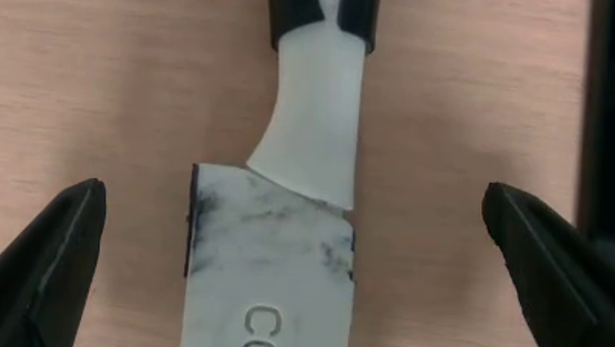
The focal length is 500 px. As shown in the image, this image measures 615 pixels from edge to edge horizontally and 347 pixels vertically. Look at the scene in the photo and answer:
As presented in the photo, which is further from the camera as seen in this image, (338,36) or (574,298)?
(338,36)

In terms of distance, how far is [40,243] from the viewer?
0.095m

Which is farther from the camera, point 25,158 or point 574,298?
point 25,158

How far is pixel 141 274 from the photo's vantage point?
6.04 inches

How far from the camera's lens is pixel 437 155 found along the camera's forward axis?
160 mm

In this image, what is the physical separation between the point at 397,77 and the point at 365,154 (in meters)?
0.026

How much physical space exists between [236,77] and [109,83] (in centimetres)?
4.1

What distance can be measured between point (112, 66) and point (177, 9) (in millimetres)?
27

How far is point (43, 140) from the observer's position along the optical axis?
0.512 ft

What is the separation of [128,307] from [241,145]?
0.063 meters

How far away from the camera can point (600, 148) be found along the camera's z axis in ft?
0.527

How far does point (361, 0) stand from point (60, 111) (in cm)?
9.9

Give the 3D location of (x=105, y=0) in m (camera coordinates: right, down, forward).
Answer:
(-0.065, -0.055, 0.158)

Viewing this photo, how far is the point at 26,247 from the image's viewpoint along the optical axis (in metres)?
0.092

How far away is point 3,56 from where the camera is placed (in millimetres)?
156

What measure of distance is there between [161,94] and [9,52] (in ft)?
0.171

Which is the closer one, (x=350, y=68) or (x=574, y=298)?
(x=574, y=298)

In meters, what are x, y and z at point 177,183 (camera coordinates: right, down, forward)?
(-0.041, 0.003, 0.156)

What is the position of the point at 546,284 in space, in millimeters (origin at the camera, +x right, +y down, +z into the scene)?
(49, 23, 106)

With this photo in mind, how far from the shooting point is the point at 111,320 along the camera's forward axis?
15.1 cm

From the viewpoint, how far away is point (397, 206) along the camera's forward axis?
15.8 centimetres
